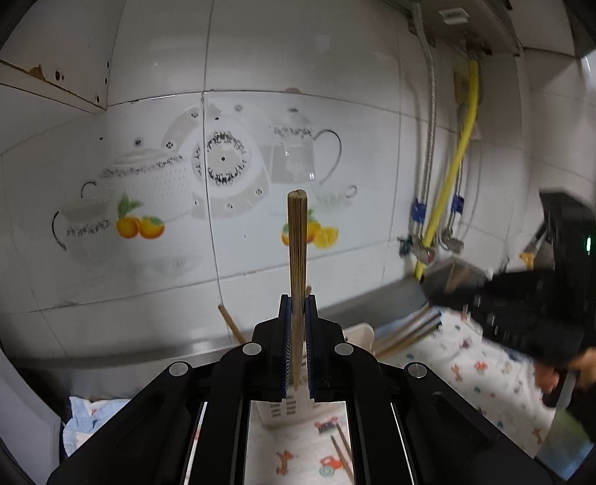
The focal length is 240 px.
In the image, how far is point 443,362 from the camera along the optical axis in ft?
1.316

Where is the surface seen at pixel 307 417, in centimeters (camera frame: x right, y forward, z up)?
(1.5, 30.9, -28.0)

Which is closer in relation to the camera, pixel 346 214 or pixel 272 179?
pixel 272 179

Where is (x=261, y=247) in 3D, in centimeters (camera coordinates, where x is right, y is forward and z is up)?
(-5.2, 33.8, -0.7)

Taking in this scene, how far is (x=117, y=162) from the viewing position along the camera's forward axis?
0.684 ft

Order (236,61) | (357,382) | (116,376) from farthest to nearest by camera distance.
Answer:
1. (116,376)
2. (236,61)
3. (357,382)

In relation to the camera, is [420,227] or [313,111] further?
[420,227]

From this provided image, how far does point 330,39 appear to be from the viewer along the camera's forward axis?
25.9 centimetres

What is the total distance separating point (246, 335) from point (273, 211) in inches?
8.26

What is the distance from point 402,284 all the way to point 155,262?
49.7 centimetres

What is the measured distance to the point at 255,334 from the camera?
0.304 feet

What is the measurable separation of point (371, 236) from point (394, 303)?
0.639ft

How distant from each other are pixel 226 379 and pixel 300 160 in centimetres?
29.8

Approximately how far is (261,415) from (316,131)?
16.44 inches

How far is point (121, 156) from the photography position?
0.209 m

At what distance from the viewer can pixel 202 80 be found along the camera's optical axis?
0.719 feet

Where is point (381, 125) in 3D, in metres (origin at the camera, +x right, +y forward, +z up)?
(0.141, 0.352, 0.198)

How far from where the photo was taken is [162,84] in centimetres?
19.9

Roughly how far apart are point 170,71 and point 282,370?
0.310 meters

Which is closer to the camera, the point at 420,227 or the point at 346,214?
the point at 346,214

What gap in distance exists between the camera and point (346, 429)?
0.976 feet

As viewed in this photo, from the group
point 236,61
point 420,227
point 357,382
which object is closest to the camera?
point 357,382

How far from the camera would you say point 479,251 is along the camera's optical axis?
0.541 meters
